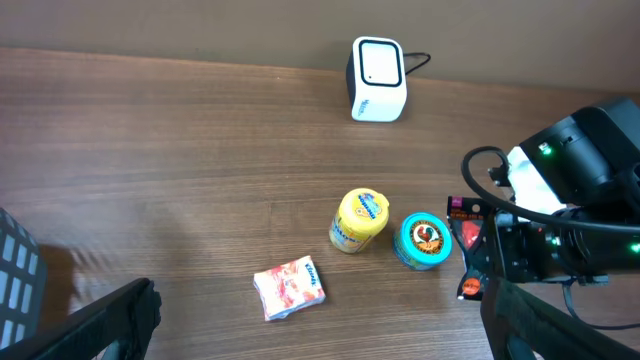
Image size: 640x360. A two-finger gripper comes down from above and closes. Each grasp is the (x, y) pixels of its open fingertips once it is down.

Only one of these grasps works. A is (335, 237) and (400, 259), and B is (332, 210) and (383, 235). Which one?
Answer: B

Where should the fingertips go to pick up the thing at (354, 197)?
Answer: [[332, 201], [386, 237]]

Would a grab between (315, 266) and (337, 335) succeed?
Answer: No

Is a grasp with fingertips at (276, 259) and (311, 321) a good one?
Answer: Yes

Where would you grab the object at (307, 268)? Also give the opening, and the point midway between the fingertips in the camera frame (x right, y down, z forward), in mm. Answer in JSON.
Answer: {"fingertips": [[277, 262], [298, 321]], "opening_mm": 74, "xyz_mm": [-40, 134, 392]}

